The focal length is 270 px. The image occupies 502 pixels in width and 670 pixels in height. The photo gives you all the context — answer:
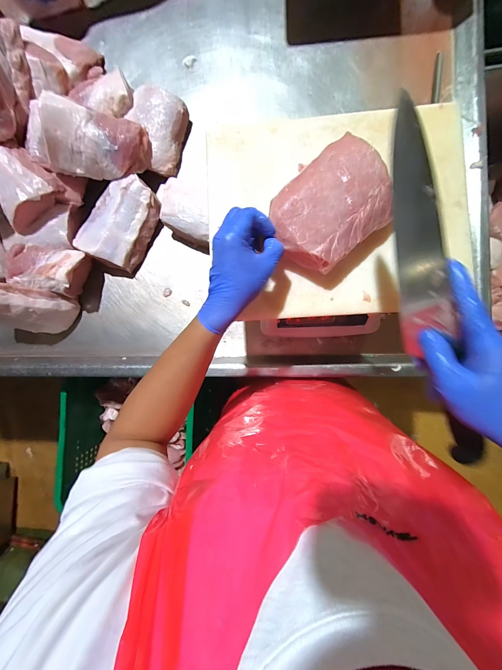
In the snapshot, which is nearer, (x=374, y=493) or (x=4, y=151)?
(x=374, y=493)

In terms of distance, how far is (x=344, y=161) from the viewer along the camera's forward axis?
34.8 cm

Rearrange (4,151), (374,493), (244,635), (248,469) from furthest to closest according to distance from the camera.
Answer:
(4,151) > (248,469) > (374,493) > (244,635)

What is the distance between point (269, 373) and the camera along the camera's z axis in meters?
0.565

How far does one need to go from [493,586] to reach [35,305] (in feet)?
2.334

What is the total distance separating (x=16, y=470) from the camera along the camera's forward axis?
1492 millimetres

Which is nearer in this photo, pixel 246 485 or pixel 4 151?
pixel 246 485

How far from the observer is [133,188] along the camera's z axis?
0.536 metres

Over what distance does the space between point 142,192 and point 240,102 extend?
0.296 m

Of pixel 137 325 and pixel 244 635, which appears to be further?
pixel 137 325

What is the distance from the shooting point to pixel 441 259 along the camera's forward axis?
254 millimetres

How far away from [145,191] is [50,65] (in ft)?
0.995

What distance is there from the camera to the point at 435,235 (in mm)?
251

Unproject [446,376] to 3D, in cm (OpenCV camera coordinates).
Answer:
(18.6, 4.0, 25.6)

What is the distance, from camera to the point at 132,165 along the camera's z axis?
0.544 metres

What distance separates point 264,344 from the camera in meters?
0.588

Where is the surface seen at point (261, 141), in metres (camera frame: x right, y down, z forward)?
(0.016, -0.293, 0.406)

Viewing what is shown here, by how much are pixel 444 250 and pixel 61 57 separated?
816 millimetres

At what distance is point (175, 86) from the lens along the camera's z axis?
595 millimetres

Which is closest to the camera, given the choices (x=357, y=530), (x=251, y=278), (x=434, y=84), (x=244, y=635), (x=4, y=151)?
(x=244, y=635)

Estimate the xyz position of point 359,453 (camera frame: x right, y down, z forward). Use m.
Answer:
(0.106, 0.116, 0.263)

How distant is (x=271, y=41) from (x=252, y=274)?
24.15 inches

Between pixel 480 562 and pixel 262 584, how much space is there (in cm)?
14.2
